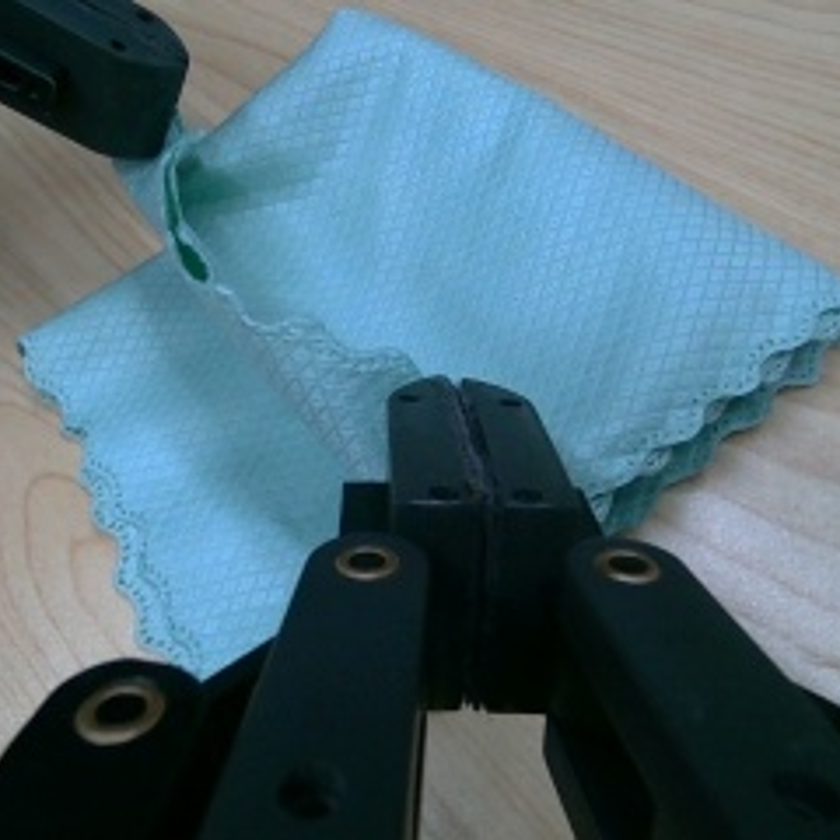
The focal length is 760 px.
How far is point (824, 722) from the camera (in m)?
0.050
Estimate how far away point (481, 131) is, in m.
0.144
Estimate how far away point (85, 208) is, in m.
0.213
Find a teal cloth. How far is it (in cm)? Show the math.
Pixel: (414, 232)
Endpoints: (106, 530), (643, 161)
Size in pixels = sqrt((643 - 106)**2 + (530 - 161)**2) = 652 px
True size ~ 12.1 cm
Depth = focal length * true size / size in pixels = 760 * 12.1 / 652 = 14.1 cm
